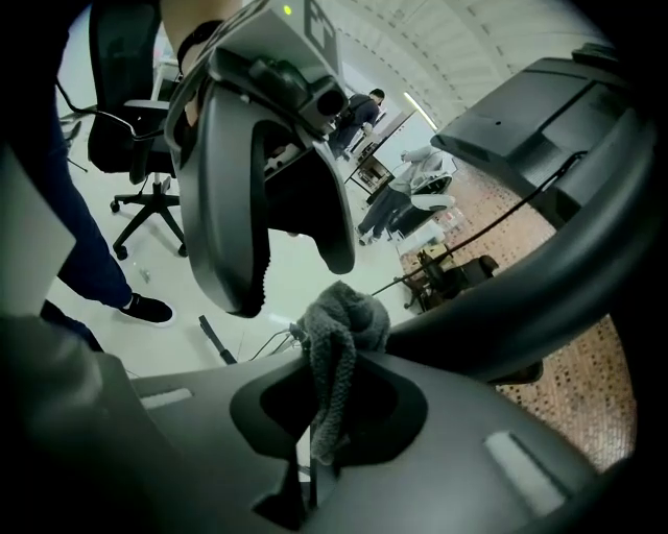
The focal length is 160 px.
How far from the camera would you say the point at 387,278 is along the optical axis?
214.3 centimetres

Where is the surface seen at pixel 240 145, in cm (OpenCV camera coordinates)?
(-3.5, -4.5, 4.6)

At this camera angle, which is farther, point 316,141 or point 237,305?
point 316,141

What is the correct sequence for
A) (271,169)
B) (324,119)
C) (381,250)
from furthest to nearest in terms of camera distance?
(381,250) > (271,169) > (324,119)

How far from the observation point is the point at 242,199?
47mm

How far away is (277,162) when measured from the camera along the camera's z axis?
0.108 meters

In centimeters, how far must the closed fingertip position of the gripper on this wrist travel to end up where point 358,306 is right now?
3.4

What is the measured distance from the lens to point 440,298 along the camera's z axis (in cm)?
211.1

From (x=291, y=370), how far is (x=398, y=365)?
54mm

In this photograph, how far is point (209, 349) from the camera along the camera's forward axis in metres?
0.533

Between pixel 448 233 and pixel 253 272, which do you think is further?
pixel 448 233

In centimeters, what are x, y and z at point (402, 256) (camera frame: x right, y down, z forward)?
(122.6, -16.0, 271.3)

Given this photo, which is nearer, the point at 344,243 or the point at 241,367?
the point at 241,367

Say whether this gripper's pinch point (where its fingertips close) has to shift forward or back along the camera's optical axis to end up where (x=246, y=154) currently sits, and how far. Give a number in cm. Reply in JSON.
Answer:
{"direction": "back", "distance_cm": 5.8}

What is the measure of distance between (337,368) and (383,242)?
279.6cm

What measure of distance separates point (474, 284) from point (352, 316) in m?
2.677

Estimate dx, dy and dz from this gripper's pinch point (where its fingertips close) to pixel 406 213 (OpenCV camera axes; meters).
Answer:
(1.396, -1.050, 2.699)

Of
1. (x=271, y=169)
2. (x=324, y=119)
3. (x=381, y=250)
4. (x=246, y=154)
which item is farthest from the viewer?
(x=381, y=250)

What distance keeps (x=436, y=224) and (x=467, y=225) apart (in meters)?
0.661

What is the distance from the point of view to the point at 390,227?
3043mm

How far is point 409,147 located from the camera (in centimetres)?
174.3

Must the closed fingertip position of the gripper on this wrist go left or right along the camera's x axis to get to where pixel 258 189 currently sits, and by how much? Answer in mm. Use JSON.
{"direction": "left", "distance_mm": 22}

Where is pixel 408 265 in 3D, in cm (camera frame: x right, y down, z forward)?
(127.7, 1.0, 256.8)

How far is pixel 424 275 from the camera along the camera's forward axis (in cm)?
234.6

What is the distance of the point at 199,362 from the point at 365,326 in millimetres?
782

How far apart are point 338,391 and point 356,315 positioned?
0.050 m

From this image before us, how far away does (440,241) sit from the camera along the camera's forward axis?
97.08 inches
